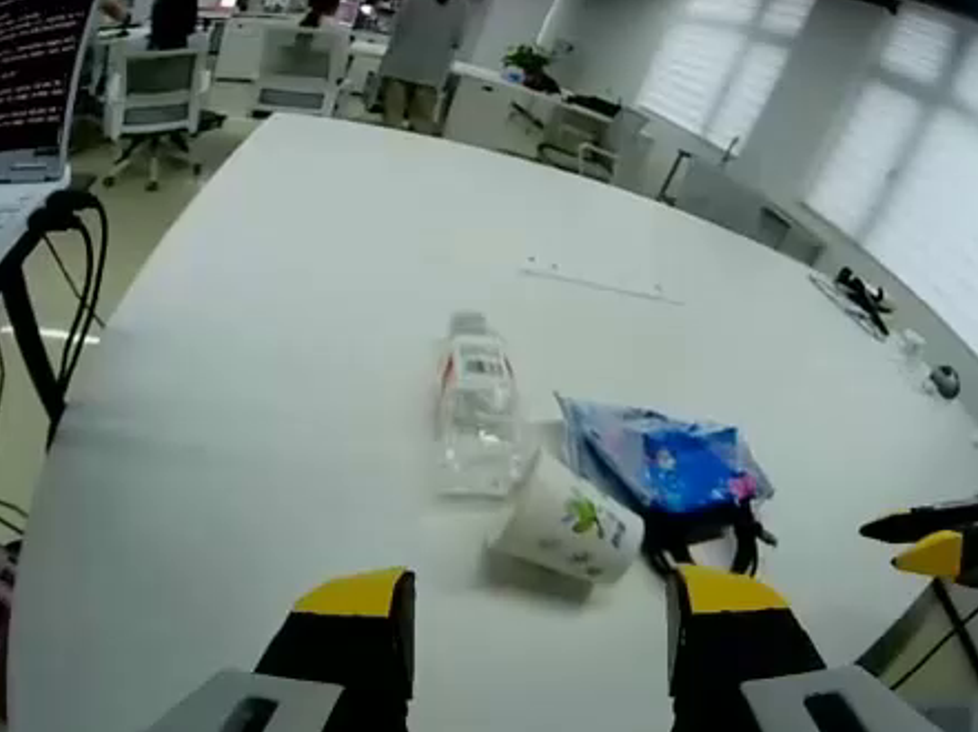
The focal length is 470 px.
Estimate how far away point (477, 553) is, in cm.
29.3
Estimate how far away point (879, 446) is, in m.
0.657
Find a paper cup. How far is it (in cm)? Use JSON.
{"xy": [566, 526], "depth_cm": 26.6}
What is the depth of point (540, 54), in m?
3.150
